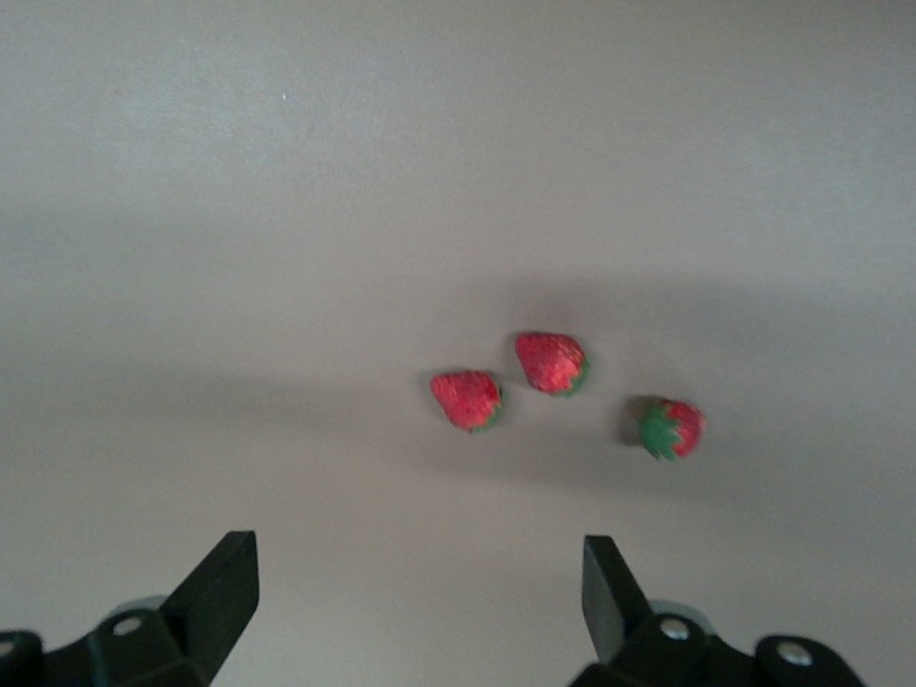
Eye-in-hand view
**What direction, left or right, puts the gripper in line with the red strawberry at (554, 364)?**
Right

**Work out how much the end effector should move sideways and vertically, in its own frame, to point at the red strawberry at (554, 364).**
Right by 6 cm, up by 4 cm

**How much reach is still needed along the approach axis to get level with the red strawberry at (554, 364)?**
11 cm

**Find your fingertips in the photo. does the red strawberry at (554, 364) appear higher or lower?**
Higher

